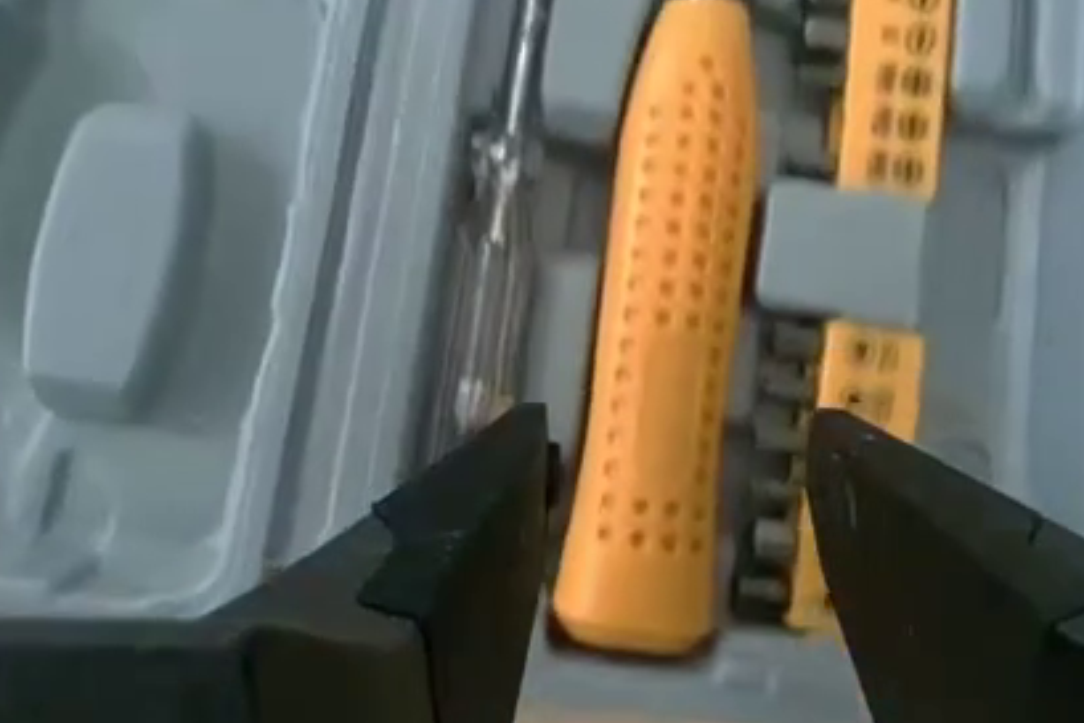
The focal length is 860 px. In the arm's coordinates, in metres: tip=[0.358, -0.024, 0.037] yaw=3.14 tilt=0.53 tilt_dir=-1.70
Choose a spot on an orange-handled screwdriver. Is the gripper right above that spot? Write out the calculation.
Orange-handled screwdriver: pixel (655, 313)
Spot straight below the gripper: (663, 444)
Error right in the image ≈ -0.001 m
Error up in the image ≈ 0.021 m
Image right, in the arm's axes = (cos(yaw), sin(yaw)) = (cos(3.14), sin(3.14)) = (-1.000, 0.002)
Image up, in the arm's axes = (-sin(yaw), cos(yaw)) = (-0.002, -1.000)
Move = error right · image right + error up · image up = -0.001 · (-1.000, 0.002) + 0.021 · (-0.002, -1.000) = (0.001, -0.021) m
Goal = tip + move = (0.358, -0.024) + (0.001, -0.021) = (0.359, -0.045) m
Length of the move = √(0.001² + (-0.021)²) = 0.021 m
Lined up (within 0.02 m)? 0.021 ≥ 0.02, so no
